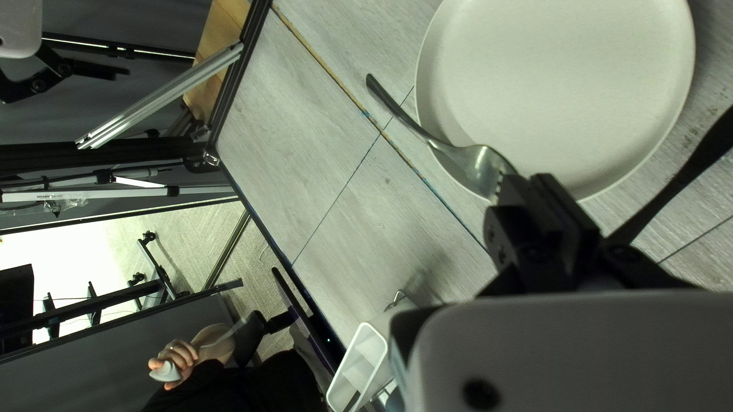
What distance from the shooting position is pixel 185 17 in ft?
2.584

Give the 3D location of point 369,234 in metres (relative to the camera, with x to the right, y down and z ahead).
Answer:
(0.011, 0.043, 0.588)

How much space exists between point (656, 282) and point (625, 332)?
0.042 metres

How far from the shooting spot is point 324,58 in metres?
0.588

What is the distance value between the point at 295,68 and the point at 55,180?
47.6 centimetres

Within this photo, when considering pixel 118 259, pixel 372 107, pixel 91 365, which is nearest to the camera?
pixel 372 107

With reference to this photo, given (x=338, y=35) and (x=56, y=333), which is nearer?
(x=338, y=35)

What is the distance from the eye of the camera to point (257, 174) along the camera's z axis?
74.0cm

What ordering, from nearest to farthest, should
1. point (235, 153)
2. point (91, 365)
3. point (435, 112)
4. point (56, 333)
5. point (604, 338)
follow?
1. point (604, 338)
2. point (435, 112)
3. point (235, 153)
4. point (91, 365)
5. point (56, 333)

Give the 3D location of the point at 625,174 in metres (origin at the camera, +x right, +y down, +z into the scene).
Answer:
(0.224, -0.026, 0.352)

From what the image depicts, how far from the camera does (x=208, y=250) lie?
268.9 cm

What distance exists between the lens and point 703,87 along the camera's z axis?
0.327 meters

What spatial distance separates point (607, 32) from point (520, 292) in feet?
1.143

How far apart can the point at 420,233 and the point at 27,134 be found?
31.70 inches

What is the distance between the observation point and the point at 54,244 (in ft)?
11.014

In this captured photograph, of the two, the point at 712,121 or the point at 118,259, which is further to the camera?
the point at 118,259

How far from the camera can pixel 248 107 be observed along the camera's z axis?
0.723 m

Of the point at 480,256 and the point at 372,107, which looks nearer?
the point at 480,256

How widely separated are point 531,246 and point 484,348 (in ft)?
0.184

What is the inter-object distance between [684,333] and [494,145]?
1.269ft

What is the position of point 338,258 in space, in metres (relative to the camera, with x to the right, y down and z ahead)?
(-0.035, 0.083, 0.635)

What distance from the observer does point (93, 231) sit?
3628 millimetres

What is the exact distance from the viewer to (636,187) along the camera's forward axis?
1.206 feet
